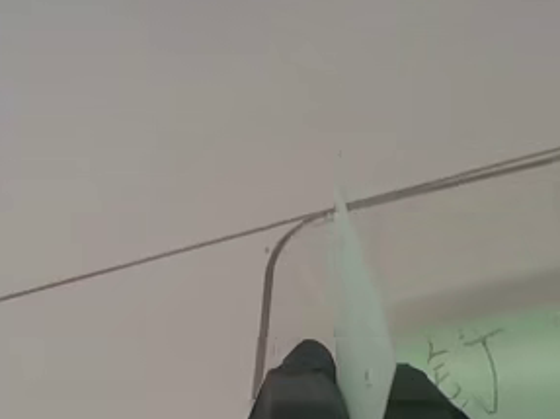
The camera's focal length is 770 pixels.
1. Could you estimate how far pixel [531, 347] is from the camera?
~199 mm
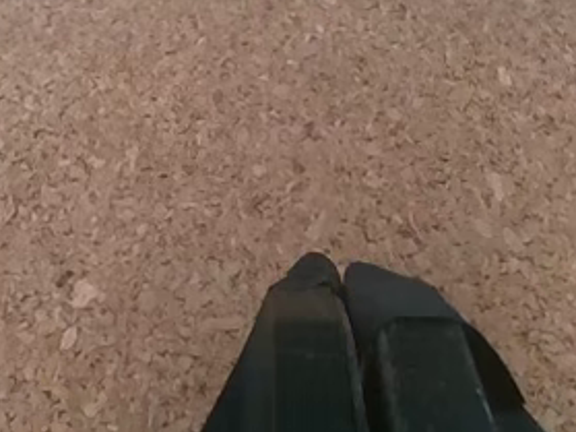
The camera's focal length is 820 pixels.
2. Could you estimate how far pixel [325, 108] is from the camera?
~131 mm
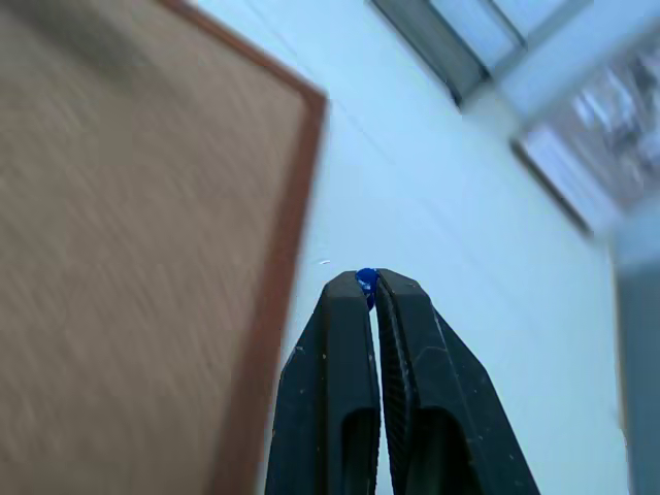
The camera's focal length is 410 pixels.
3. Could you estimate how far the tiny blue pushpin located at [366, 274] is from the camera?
~97 mm
